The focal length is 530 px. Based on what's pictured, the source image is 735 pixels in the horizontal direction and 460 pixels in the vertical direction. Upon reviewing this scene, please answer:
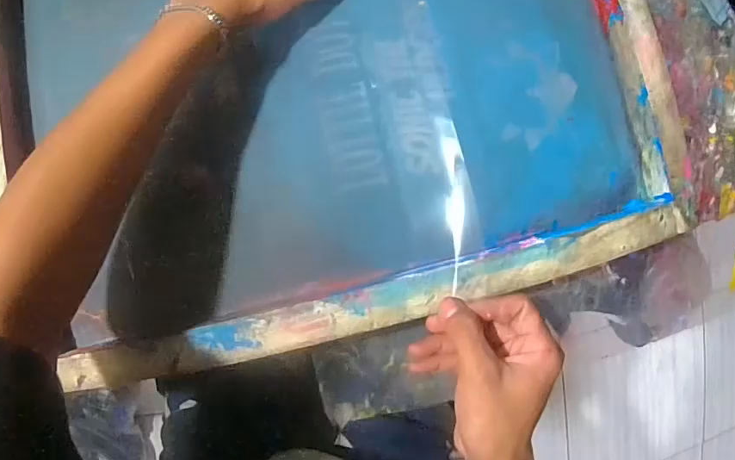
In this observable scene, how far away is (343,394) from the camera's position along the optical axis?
399 mm

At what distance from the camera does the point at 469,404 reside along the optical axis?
12.44 inches

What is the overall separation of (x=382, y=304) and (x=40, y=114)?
319mm

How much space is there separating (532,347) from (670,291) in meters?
0.766

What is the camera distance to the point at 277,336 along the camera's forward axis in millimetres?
348

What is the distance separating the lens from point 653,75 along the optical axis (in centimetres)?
35.6

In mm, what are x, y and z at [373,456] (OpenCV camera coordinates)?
(6, 192, 420)

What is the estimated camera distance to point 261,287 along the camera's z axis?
0.386 metres

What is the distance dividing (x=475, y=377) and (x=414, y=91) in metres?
0.210

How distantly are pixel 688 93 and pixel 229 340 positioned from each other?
1.422ft

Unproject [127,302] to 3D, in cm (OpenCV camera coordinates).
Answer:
(-18.5, 5.6, 37.6)

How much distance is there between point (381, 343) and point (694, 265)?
77.5 centimetres

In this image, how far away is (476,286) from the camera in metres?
0.353

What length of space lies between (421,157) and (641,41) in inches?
7.94

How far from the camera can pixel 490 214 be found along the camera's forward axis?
39.0 centimetres

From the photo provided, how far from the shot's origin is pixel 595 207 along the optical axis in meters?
0.397

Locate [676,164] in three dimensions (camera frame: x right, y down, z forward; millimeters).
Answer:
(243, -51, 361)

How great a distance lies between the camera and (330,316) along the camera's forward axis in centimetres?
35.0
